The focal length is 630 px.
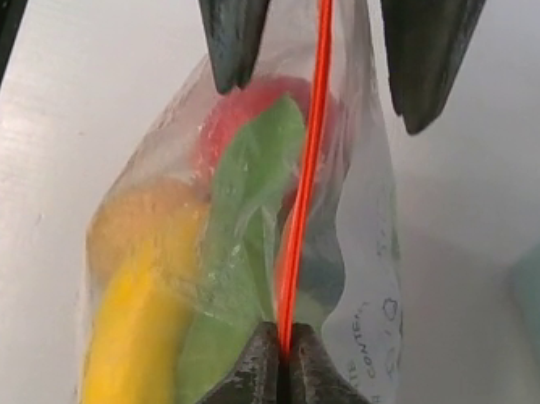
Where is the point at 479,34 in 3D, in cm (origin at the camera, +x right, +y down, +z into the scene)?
(15.0, -11.9, 45.9)

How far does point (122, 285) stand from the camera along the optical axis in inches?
9.00

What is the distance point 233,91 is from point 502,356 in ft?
0.934

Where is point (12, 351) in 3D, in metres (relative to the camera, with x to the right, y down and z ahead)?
(-0.144, 0.084, 0.349)

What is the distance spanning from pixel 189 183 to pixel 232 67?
0.082 metres

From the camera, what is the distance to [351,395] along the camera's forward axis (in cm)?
9.7

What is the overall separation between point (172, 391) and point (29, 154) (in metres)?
0.223

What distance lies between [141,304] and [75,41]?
0.796 ft

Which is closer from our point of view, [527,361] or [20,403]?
[20,403]

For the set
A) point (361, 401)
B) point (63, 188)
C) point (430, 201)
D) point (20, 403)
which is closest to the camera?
point (361, 401)

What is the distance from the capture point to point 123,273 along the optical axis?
230 millimetres

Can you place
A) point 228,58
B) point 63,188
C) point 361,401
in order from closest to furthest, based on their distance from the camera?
point 361,401, point 228,58, point 63,188

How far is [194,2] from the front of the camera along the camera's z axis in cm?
42.8

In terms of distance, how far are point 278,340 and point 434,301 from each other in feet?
0.953

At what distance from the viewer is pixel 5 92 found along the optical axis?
1.280ft

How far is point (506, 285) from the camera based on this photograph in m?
0.409

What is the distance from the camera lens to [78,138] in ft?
1.279

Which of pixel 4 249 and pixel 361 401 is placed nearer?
pixel 361 401

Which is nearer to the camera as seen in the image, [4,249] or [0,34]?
[4,249]

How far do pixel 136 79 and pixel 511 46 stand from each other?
266 millimetres

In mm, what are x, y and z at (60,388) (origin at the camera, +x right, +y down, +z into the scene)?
(-117, 104, 348)

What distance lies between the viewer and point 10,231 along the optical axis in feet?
1.207

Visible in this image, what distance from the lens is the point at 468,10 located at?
0.149 m
